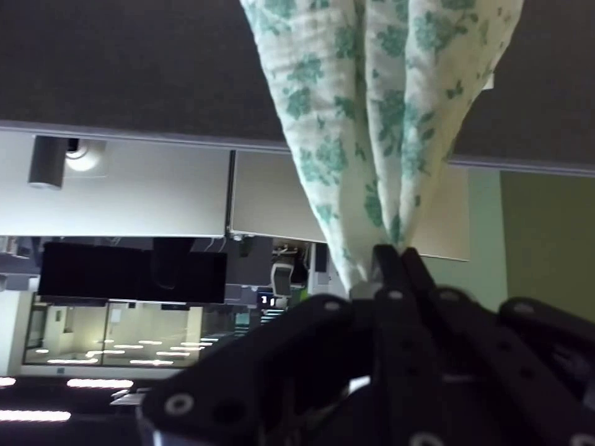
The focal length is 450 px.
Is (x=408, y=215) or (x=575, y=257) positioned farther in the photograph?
(x=575, y=257)

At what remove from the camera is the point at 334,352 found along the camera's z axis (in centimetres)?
12.1

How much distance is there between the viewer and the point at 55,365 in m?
4.933

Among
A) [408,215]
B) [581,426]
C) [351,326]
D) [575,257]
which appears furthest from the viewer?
[575,257]

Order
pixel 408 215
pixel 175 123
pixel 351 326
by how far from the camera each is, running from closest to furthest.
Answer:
pixel 351 326, pixel 408 215, pixel 175 123

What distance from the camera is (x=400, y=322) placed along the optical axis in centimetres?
10.6

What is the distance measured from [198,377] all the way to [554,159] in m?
0.711

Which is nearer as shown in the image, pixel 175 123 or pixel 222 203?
pixel 175 123

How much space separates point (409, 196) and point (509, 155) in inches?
22.72

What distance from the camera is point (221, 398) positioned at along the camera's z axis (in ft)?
0.288

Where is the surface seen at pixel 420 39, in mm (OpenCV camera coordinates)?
(44, -66, 163)

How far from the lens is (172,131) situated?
0.652m

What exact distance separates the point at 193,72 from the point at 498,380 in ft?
2.159

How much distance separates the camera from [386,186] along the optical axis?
0.548 ft

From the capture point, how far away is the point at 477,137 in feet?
2.186

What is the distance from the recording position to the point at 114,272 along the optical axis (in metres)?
3.301

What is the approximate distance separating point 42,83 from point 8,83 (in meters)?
0.045

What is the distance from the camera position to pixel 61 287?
10.778 feet

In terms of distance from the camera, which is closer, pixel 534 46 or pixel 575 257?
pixel 534 46

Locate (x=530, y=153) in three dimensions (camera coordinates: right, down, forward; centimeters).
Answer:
(34.7, -10.3, 66.5)

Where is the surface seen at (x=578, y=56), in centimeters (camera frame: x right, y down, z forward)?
(43.6, -25.9, 69.2)

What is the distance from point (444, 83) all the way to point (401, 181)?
0.039 meters

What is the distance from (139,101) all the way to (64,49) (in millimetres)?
130
